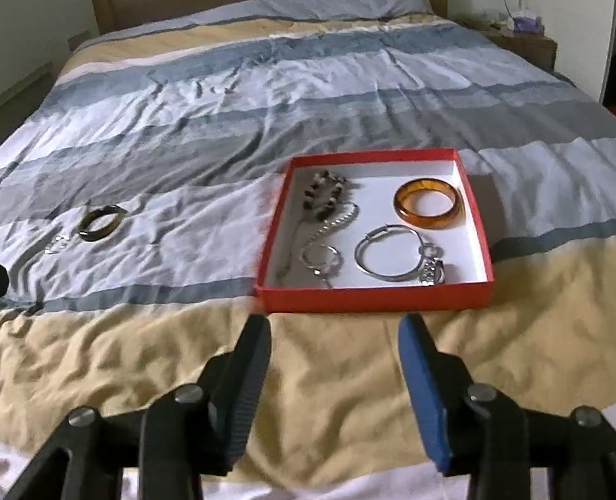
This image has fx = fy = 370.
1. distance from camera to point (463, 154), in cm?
46.4
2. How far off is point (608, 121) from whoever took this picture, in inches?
19.2
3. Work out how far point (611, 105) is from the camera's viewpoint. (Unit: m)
1.149
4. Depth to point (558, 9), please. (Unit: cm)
119.8
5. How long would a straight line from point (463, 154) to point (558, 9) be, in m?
1.596
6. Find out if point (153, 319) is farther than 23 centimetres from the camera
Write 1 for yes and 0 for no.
1
